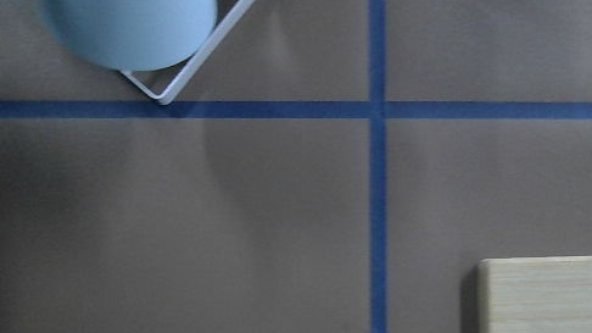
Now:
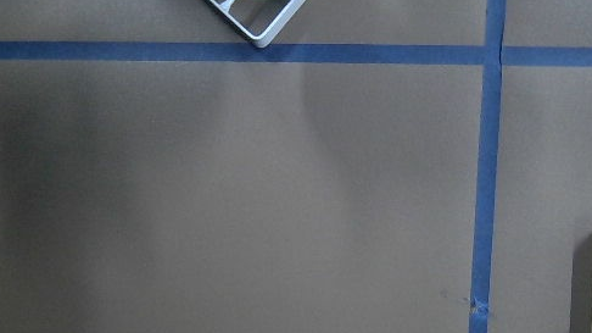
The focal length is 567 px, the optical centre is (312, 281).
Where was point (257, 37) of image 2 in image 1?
[158, 96]
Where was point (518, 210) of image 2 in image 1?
[407, 248]
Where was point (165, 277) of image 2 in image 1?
[78, 323]
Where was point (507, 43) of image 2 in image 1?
[388, 98]
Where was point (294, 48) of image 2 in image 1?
[195, 105]
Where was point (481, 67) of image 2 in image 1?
[367, 120]
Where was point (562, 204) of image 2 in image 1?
[446, 241]
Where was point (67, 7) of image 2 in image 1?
out of view
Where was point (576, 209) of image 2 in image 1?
[459, 245]
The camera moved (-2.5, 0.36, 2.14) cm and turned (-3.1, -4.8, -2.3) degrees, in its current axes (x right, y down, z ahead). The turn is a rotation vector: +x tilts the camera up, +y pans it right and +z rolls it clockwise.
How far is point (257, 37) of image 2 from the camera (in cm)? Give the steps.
Same point in image 1: (158, 96)
Lens distortion: small
Corrected for the turn = (158, 96) rotated by (3.1, 4.8, 2.3) degrees = (214, 60)
Disparity in x = 214 − 257 = -43 px
Pixels from centre = 214 − 312 = -98 px
Depth = (focal length × move right − pixels from centre × move ahead) / disparity = (567 × (-2.5) − (-98) × 2.14) / (-43) = (-1417.5 − (-209.72)) / (-43) = -1207.78 / (-43) = 28.1 cm
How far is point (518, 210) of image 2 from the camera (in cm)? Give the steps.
Same point in image 1: (407, 248)
Lens distortion: small
Corrected for the turn = (407, 248) rotated by (3.1, 4.8, 2.3) degrees = (459, 221)
Disparity in x = 459 − 518 = -59 px
Pixels from centre = 459 − 312 = 147 px
Depth = (focal length × move right − pixels from centre × move ahead) / disparity = (567 × (-2.5) − 147 × 2.14) / (-59) = (-1417.5 − 314.58) / (-59) = -1732.08 / (-59) = 29.4 cm
